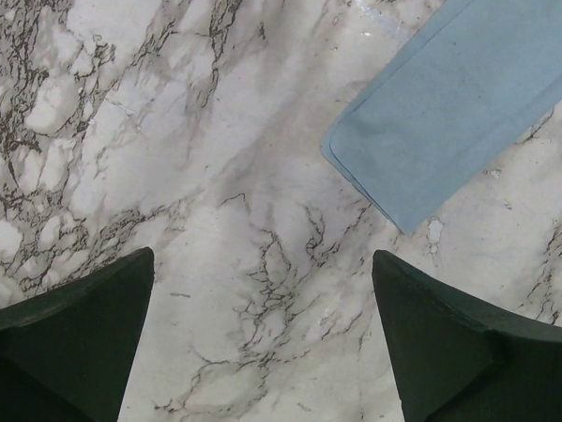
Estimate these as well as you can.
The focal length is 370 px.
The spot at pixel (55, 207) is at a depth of 0.217 meters.
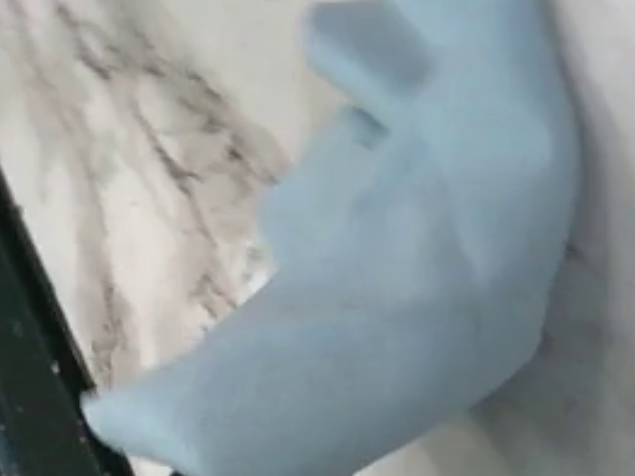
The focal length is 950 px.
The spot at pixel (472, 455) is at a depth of 0.173 meters.
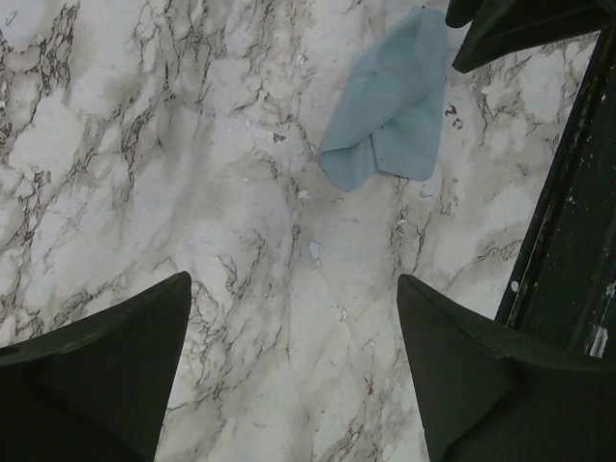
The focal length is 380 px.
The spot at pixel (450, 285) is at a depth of 0.292 meters.
